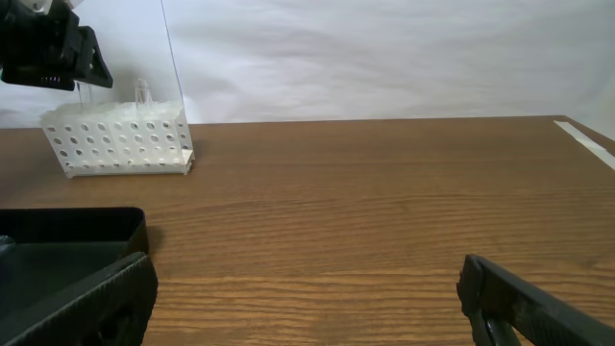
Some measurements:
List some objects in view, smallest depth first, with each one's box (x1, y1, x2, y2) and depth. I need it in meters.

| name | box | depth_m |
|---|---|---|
| black plastic bin | [0, 208, 148, 329] | 0.334 |
| white perforated basket | [41, 102, 194, 178] | 0.442 |

